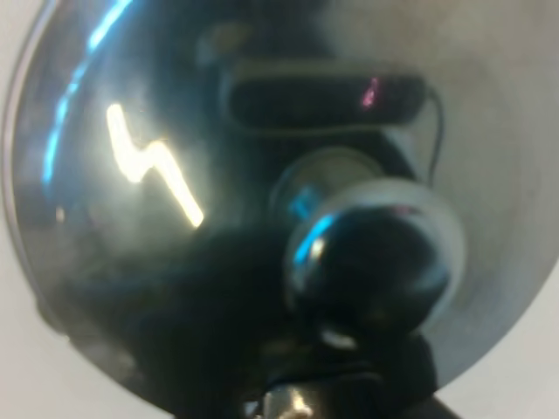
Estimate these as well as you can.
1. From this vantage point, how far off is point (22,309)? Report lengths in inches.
Looks like 9.4 inches.
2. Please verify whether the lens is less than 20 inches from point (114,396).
Yes
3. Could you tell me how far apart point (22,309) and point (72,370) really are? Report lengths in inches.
roughly 1.6 inches
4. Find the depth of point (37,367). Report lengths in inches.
Around 9.8 inches.
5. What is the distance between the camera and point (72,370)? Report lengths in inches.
Around 10.1 inches.
